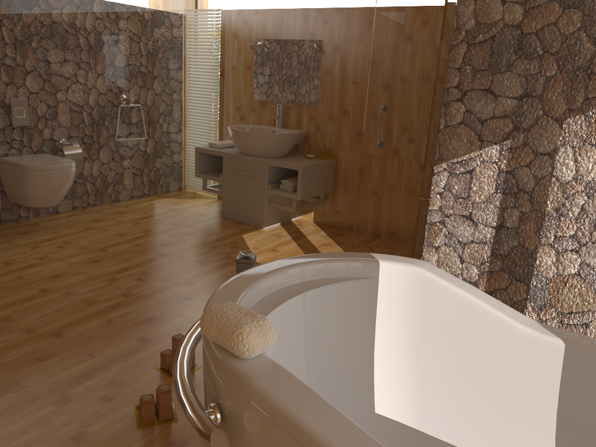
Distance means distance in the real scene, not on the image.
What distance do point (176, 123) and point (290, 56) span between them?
1.43 metres

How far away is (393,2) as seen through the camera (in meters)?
3.05

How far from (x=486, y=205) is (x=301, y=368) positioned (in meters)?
1.34

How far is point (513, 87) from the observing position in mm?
2260

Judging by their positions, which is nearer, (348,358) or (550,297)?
(348,358)

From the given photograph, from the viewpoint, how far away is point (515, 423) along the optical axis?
4.79ft

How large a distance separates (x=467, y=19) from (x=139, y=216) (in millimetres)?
3034

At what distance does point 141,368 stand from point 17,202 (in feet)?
7.58

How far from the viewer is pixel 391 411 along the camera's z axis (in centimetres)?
164

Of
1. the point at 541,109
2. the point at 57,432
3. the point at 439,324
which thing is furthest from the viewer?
the point at 541,109

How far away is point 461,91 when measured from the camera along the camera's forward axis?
2389 millimetres

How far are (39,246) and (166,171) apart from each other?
5.95 ft

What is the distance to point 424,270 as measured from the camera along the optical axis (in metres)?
1.56

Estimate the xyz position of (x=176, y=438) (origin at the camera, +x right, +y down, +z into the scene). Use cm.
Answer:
(-42, 74, 178)

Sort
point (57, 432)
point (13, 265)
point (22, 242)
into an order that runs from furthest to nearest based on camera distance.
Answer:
point (22, 242), point (13, 265), point (57, 432)

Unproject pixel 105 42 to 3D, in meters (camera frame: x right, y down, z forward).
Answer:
(-1.60, -1.51, 4.29)

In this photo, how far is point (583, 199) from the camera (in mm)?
2189

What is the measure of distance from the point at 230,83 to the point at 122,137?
1.10 m

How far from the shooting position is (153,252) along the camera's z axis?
3524 mm

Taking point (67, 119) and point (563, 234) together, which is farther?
point (67, 119)

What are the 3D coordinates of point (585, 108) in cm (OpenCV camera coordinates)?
(118, -47, 212)

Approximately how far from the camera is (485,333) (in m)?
1.48

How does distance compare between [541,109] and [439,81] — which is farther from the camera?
[439,81]
